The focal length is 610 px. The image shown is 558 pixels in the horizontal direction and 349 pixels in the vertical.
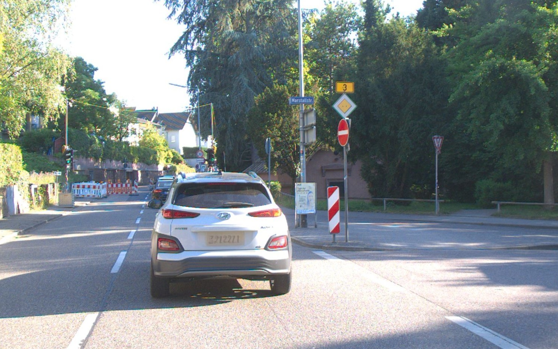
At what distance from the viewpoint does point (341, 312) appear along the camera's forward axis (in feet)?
22.4

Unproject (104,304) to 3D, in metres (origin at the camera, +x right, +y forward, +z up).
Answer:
(-2.13, 7.33, -1.51)

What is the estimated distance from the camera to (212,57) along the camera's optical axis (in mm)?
55035

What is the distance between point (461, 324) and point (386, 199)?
843 inches

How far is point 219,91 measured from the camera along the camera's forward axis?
55797mm

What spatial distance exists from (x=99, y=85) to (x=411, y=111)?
52.6 metres

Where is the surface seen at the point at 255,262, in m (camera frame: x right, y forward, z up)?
(-0.27, 6.92, -0.96)

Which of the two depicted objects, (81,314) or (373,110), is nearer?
(81,314)

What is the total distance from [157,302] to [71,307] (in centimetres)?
105

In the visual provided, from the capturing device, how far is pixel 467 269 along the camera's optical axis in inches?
405

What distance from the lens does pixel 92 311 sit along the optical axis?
22.8 feet

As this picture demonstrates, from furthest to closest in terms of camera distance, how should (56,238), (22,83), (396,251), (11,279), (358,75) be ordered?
(358,75) → (22,83) → (56,238) → (396,251) → (11,279)

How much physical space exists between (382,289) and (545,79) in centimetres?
2109

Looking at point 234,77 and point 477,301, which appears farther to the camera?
point 234,77

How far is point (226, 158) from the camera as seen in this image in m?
55.0

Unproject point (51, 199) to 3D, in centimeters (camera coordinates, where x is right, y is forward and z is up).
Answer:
(-1396, 3682, -148)

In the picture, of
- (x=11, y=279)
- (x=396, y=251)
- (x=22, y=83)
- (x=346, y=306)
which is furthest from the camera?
(x=22, y=83)

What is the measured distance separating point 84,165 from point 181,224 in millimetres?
61163

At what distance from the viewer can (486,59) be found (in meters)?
27.9

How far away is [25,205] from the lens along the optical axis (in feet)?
94.5

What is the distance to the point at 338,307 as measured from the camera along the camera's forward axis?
7.14 meters

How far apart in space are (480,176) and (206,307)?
4307 centimetres

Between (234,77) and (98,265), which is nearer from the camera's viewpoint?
(98,265)
